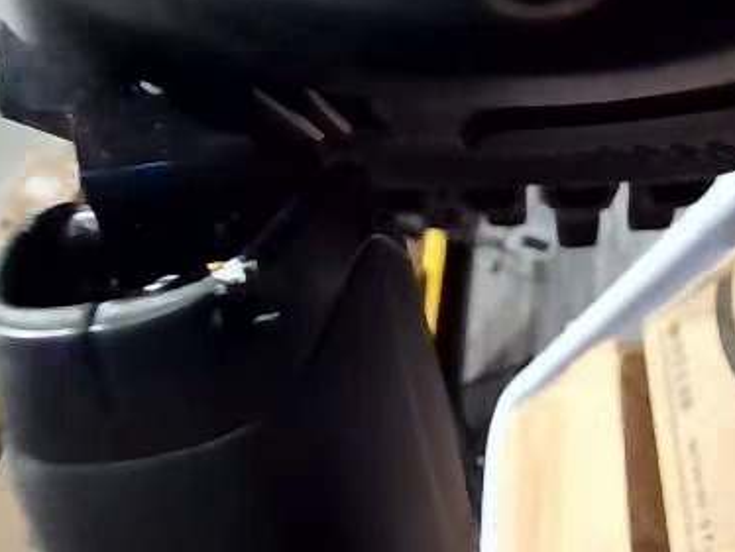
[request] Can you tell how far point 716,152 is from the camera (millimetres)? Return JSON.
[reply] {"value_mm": 67}
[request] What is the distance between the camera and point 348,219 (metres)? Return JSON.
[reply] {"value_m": 0.066}
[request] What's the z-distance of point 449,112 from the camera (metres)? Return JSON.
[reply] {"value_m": 0.063}
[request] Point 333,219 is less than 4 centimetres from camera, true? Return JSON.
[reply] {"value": false}
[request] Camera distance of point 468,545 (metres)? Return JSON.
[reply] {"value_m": 0.084}
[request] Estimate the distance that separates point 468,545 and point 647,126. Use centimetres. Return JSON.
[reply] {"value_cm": 6.2}
